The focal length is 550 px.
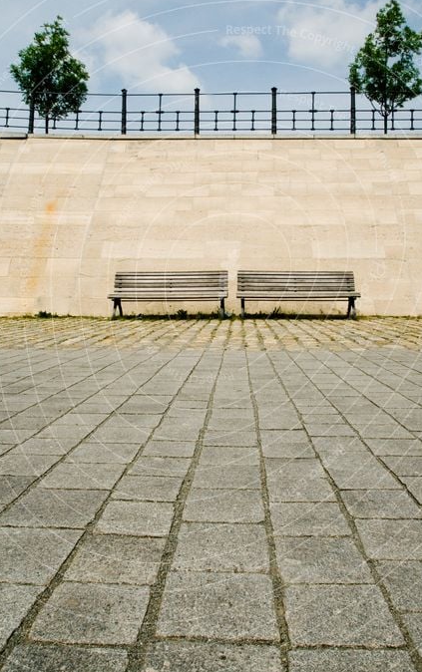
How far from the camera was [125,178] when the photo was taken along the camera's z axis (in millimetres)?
13897

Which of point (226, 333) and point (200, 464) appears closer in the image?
point (200, 464)

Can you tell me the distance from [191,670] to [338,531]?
97 centimetres

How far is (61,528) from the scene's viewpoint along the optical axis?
231cm

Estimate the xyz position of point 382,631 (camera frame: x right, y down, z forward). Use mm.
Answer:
(489, 840, 1601)

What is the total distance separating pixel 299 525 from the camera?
2304 mm

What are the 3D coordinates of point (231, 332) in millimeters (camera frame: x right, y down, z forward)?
(362, -66, 9443)

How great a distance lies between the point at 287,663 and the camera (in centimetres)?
147

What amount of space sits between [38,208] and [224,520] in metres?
12.5

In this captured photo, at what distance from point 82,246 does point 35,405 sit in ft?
29.6

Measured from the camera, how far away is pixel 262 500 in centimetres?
257

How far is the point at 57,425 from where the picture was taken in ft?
12.6

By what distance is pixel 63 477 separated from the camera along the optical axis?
288 centimetres

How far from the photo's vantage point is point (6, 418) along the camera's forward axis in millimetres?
4069

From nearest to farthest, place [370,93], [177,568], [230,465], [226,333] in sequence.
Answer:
[177,568] < [230,465] < [226,333] < [370,93]

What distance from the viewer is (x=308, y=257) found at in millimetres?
12602

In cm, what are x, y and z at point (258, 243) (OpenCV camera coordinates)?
(113, -217, 1279)

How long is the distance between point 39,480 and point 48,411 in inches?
57.1

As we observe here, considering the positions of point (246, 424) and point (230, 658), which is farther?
point (246, 424)

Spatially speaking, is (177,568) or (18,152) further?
(18,152)

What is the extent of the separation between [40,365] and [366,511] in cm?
465

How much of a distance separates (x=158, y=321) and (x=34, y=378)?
20.0ft

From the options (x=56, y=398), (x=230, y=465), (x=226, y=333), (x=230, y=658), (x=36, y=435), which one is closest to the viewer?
(x=230, y=658)
